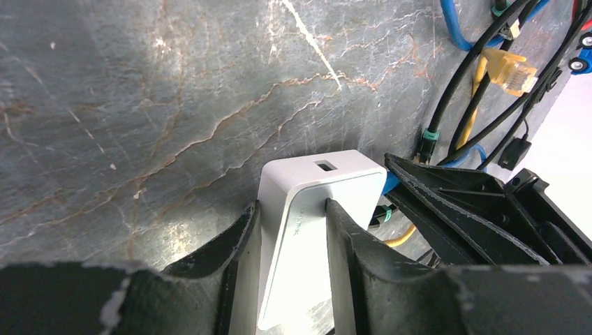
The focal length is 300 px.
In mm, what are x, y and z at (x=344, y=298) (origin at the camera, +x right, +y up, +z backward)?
(11, -34, -78)

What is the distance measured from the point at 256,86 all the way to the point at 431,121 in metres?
0.17

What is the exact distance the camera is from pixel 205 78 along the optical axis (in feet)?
0.34

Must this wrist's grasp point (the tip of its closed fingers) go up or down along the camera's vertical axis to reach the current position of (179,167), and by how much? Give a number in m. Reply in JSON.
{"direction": "up", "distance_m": 0.019}

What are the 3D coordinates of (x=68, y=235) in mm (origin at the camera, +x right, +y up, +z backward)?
(-75, -22, -97)

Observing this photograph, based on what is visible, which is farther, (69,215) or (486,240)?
(486,240)

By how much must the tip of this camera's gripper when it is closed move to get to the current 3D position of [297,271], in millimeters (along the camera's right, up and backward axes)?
(0, -37, -14)

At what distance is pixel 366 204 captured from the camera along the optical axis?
17.1 cm

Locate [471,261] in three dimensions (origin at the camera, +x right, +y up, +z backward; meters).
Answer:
(0.099, -0.054, -0.174)

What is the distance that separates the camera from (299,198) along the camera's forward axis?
0.430ft

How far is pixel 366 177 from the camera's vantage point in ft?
0.51

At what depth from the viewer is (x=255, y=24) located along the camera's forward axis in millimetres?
104

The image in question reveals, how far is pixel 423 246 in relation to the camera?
1.544ft

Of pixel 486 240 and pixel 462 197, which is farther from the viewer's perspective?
pixel 462 197

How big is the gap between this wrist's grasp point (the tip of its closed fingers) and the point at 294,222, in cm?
1.2

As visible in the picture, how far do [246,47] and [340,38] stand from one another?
0.159 ft

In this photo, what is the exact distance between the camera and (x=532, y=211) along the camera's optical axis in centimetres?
19.1

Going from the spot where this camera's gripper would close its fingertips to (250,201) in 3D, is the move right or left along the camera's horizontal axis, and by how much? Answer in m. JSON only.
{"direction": "left", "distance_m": 0.023}

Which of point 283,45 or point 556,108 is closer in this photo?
point 283,45

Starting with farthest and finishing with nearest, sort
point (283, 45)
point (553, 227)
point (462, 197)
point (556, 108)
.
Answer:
1. point (556, 108)
2. point (462, 197)
3. point (553, 227)
4. point (283, 45)

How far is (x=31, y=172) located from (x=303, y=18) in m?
0.10

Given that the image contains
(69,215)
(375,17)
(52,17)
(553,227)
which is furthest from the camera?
(553,227)

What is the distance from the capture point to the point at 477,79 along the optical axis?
0.27m

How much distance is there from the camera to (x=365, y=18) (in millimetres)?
139

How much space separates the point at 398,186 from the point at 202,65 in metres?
0.15

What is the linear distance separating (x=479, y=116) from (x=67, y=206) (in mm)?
368

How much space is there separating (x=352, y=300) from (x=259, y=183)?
8.8cm
